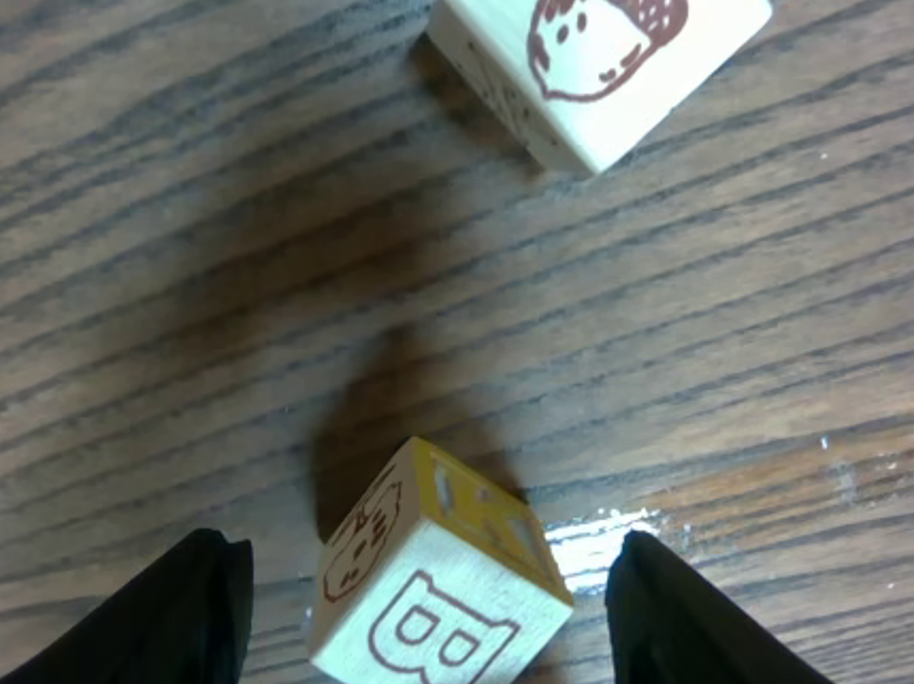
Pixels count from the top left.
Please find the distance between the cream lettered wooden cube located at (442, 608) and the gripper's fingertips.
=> 0.5 in
